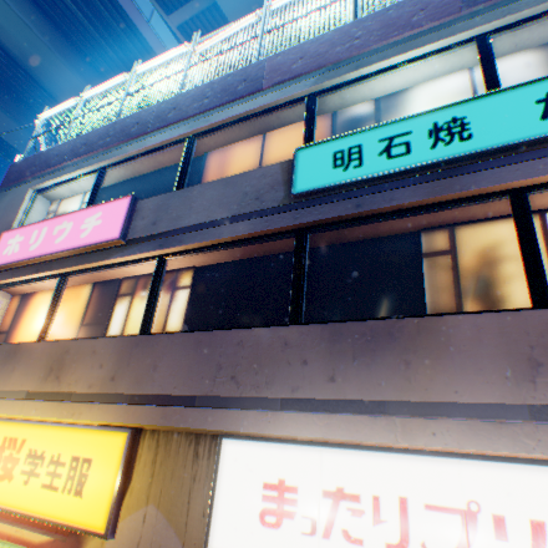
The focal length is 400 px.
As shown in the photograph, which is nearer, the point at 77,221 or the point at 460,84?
the point at 460,84

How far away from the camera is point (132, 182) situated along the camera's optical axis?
9.81 meters

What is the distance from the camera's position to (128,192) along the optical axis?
9.68m

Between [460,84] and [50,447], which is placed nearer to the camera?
[50,447]

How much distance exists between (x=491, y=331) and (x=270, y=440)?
273 centimetres

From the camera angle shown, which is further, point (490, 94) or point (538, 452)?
point (490, 94)

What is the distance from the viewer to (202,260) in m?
7.35

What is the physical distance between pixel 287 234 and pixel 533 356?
3.46 metres

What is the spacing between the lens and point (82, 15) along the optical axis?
20.9m

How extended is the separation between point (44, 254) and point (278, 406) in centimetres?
666

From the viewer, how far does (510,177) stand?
503 centimetres

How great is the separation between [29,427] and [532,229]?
829 centimetres

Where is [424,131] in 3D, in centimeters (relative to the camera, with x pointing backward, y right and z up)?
(-579, 207, 199)

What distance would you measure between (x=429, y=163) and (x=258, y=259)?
2992mm

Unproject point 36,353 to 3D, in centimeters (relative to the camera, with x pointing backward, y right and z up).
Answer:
(-728, -457, -152)

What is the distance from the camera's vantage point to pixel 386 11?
7462 millimetres

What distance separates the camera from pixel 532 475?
3.74 m

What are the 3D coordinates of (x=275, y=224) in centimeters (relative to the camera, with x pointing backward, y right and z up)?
(-624, 0, 76)

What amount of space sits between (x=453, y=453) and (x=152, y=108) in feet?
30.8

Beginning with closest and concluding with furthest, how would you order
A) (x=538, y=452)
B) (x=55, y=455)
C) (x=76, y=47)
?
(x=538, y=452)
(x=55, y=455)
(x=76, y=47)

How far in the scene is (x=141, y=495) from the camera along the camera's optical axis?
5.35m

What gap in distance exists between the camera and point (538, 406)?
12.7ft

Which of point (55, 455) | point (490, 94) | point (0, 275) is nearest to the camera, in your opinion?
point (490, 94)
